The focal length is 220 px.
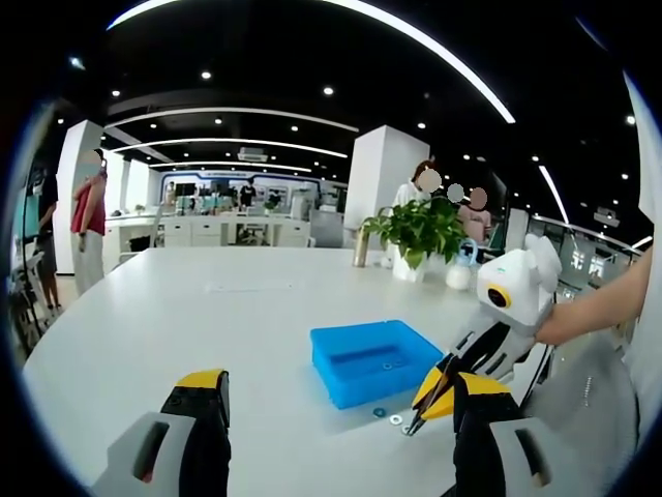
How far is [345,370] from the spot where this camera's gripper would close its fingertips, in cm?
21.1

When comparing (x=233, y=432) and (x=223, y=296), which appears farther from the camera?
(x=223, y=296)

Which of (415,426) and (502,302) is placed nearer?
(502,302)

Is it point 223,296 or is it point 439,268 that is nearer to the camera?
point 223,296

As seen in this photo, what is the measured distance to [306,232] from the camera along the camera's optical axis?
9.013 ft

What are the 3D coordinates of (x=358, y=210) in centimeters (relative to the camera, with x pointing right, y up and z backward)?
(22.4, 91.8, -335.7)

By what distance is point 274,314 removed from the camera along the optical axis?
44.6 centimetres

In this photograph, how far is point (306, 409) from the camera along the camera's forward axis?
22.5cm

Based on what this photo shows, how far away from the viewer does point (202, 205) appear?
406.8 cm

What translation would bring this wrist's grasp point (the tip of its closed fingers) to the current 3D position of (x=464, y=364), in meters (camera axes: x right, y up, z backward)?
(0.118, -0.038, -0.065)

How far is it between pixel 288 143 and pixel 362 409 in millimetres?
5017

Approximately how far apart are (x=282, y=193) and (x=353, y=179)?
1.95 m

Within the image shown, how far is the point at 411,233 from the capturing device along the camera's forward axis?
2.396 feet

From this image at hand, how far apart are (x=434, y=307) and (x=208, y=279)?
2.235 feet

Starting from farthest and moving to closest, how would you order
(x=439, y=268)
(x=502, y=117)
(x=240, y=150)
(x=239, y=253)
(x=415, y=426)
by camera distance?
(x=240, y=150) → (x=502, y=117) → (x=439, y=268) → (x=239, y=253) → (x=415, y=426)

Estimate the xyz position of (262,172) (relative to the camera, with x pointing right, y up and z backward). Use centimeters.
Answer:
(-188.0, 221.2, -440.5)

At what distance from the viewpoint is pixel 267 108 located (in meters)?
2.54

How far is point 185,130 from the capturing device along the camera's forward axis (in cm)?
280.3

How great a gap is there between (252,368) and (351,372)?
5.78 inches

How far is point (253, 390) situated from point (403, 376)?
0.20 metres

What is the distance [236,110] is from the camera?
8.019 ft

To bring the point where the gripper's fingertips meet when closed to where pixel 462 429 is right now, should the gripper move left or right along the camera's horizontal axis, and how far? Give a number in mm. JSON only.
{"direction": "right", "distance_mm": 46}

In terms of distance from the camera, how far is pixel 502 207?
5.350ft

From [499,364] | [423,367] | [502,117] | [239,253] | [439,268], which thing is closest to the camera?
[499,364]

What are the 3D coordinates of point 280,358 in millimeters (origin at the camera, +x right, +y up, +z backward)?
(-100, -141, -313)

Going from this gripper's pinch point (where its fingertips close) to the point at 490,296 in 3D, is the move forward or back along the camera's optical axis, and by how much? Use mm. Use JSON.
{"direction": "forward", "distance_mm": 49}

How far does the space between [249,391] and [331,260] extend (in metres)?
0.79
